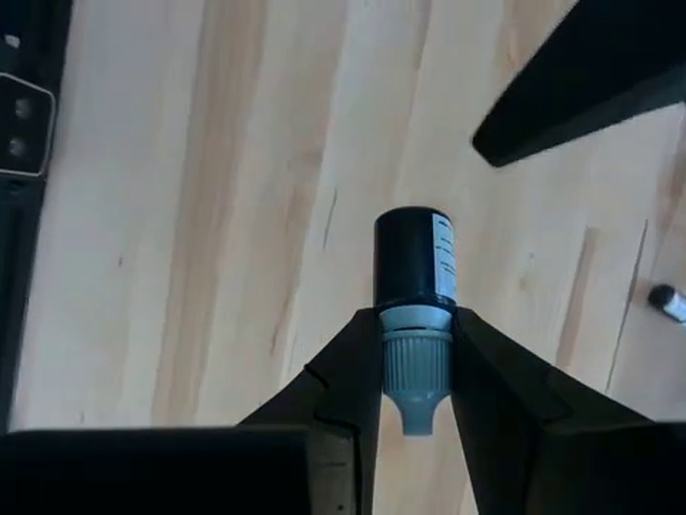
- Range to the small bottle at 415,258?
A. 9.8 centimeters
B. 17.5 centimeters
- A
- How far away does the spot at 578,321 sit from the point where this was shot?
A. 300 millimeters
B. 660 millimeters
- A
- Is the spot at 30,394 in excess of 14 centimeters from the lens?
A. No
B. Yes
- B
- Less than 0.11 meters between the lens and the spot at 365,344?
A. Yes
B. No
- A
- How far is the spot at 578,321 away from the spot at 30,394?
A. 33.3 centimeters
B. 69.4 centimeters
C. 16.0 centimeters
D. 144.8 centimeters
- A
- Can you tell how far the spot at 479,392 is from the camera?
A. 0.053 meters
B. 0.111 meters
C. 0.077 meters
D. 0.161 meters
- C
